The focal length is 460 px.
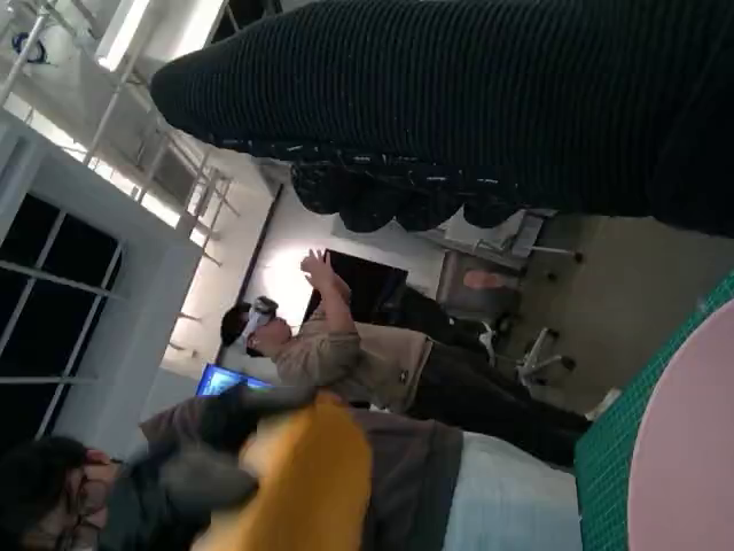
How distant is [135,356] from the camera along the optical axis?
3162 millimetres

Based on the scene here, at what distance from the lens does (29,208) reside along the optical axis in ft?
8.072

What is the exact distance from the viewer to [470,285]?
4.165m

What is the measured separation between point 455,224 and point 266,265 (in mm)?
1810

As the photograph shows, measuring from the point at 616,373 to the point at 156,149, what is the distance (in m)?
3.232

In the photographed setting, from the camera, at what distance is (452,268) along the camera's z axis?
165.44 inches

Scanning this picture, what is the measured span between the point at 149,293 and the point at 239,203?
1.406 metres

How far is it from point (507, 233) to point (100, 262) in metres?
2.834

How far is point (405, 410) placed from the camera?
160.7cm

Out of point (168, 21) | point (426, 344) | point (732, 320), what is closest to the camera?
point (732, 320)

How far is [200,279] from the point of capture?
425.5 cm

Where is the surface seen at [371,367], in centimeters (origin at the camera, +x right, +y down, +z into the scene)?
(1.8, 32.2, 157.9)

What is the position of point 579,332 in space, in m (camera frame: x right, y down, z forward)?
(1.191, 0.326, 2.560)

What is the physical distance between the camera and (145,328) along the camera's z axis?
10.493 feet

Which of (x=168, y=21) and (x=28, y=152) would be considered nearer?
(x=28, y=152)

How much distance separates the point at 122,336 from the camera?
3156mm

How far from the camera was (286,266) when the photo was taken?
14.040ft

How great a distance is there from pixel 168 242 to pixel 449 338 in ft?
6.951

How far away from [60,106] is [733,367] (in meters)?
3.144

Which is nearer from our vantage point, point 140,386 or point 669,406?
point 669,406

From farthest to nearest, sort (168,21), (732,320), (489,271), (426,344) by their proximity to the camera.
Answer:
(489,271)
(168,21)
(426,344)
(732,320)

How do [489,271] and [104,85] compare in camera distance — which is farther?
[489,271]

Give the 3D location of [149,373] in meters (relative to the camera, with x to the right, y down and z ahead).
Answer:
(-1.533, 0.708, 3.260)
